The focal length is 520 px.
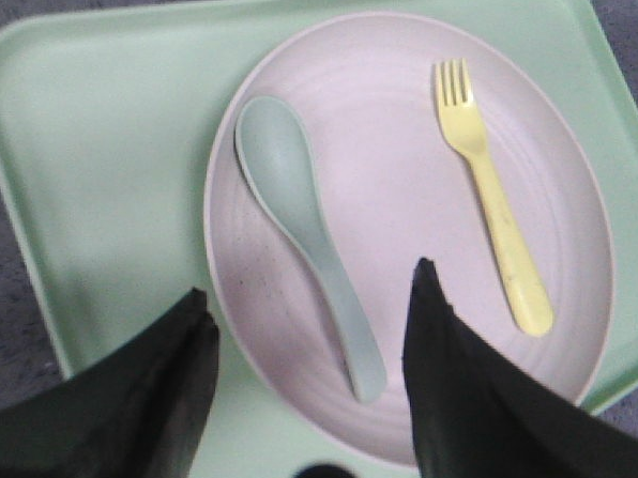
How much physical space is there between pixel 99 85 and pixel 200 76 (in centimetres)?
4.4

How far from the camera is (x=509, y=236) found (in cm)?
28.0

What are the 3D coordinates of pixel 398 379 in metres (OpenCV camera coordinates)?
(0.038, 0.066, 0.253)

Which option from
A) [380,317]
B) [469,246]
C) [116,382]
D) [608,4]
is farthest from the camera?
[608,4]

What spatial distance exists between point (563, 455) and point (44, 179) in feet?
0.67

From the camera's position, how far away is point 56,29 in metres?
0.21

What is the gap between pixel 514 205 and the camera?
30.4 centimetres

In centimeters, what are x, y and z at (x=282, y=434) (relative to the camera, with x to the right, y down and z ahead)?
(-1.6, 8.3, 22.8)

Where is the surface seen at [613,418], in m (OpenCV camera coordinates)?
(0.167, 0.102, 0.304)

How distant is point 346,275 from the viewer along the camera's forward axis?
0.780 ft

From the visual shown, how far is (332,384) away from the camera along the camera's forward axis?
237 millimetres

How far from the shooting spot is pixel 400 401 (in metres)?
0.25

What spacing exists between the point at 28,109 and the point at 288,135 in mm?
106

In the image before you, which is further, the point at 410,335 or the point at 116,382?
the point at 410,335

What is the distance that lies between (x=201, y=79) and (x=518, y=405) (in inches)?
8.19

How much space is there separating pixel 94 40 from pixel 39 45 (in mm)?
22

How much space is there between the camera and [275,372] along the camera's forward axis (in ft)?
0.71

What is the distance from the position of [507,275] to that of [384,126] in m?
0.10

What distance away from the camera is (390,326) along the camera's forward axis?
0.841ft

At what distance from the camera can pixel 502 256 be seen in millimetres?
280

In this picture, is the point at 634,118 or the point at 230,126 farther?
the point at 634,118

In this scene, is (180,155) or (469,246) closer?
(180,155)

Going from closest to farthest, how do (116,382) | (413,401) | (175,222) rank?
(116,382), (413,401), (175,222)
